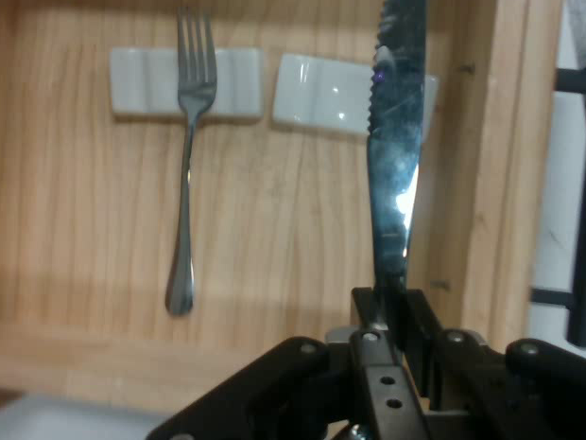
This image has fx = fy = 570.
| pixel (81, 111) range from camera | 41.5 centimetres |
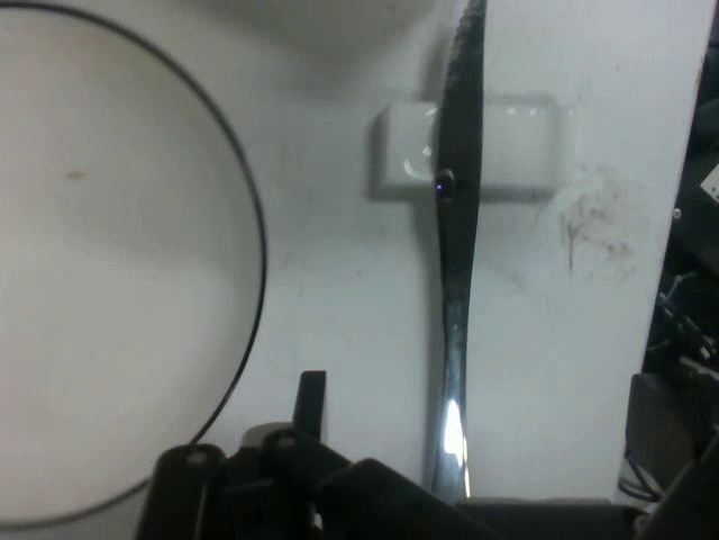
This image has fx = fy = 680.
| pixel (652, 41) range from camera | 27.7 centimetres |
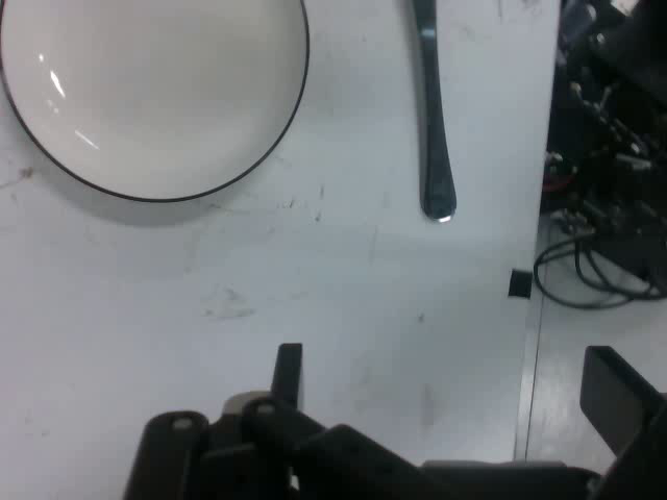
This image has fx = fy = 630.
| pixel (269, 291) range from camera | 41.5 centimetres |
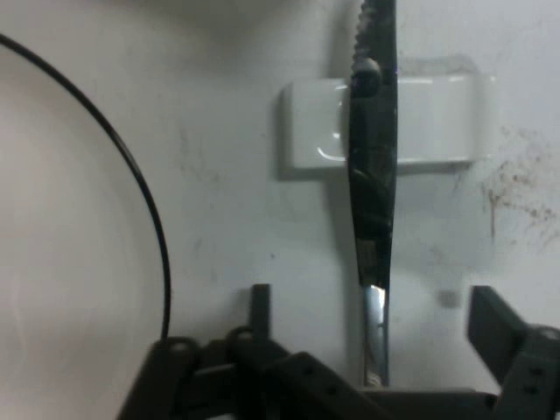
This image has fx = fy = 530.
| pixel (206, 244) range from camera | 20.8 centimetres |
